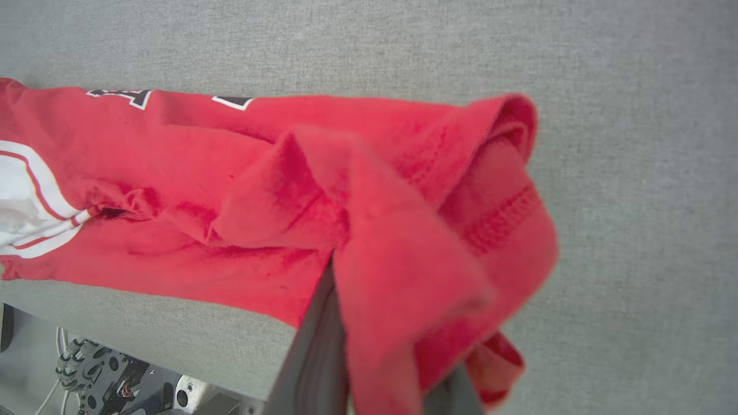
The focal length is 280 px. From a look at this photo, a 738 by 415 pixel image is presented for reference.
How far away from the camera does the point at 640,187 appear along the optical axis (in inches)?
5.26

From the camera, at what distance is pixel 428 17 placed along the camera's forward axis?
0.157m

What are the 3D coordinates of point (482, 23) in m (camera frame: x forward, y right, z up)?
(0.151, 0.063, 0.097)

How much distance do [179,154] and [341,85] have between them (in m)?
0.102

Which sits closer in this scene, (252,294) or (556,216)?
(556,216)

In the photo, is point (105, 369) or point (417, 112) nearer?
point (417, 112)

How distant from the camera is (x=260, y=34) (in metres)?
0.179

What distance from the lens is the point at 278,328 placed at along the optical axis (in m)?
0.179

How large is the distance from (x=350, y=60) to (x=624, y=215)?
16.6cm

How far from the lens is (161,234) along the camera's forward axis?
18.3cm

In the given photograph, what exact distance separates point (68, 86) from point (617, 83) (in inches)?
15.07

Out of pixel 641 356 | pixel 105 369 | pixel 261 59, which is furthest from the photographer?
pixel 105 369

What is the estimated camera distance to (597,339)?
13.8cm

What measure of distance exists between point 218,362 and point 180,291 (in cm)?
6.0

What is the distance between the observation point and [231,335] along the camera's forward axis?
19.1 cm

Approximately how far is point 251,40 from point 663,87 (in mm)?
231

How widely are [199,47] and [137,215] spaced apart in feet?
0.403

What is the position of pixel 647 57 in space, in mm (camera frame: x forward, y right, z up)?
(134, 140, 72)

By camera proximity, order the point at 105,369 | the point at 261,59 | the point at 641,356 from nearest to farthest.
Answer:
the point at 641,356 < the point at 261,59 < the point at 105,369

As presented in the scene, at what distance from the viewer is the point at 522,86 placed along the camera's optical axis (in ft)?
0.477

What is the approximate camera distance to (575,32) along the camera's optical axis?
14.1cm

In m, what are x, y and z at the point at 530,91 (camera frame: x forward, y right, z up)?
(0.144, 0.084, 0.057)

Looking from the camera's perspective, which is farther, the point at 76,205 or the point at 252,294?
the point at 76,205
